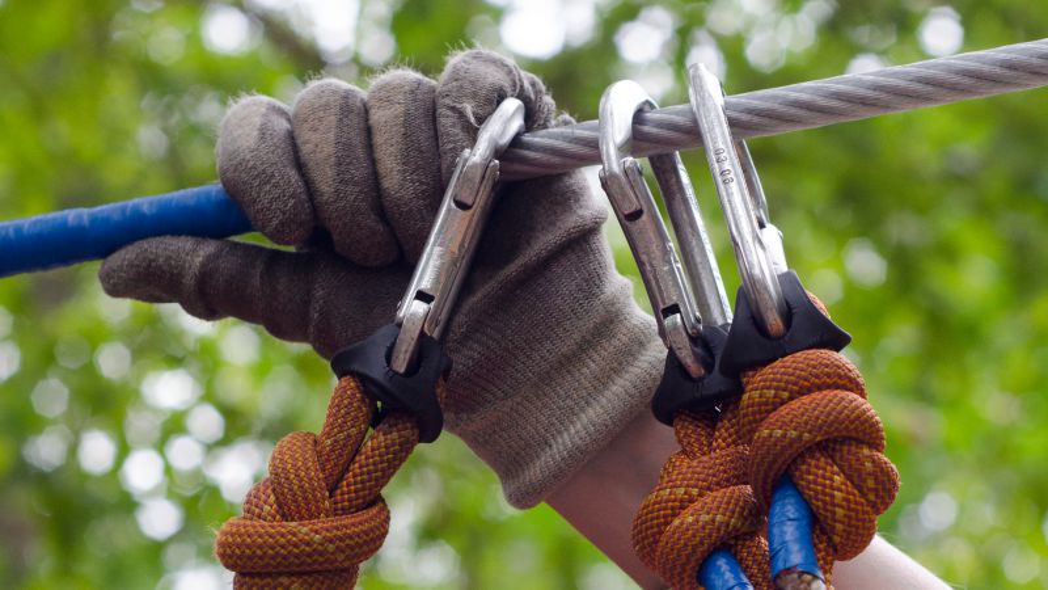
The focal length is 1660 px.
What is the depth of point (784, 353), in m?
0.511
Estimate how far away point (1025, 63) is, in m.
0.532
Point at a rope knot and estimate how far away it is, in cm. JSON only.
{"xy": [820, 447], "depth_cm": 49.9}
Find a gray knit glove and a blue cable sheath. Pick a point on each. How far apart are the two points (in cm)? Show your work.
Gray knit glove: at (375, 232), depth ≈ 60.6 cm
Blue cable sheath: at (790, 531), depth ≈ 48.7 cm
Offset across the image ≈ 16.1 cm
Depth offset = 60.6 − 48.7 = 11.9 cm
Total distance = √(offset across the image² + depth offset²) = √(16.1² + 11.9²) = 20.0 cm
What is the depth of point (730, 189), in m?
0.531
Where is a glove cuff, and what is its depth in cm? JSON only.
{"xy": [561, 391], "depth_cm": 62.1}
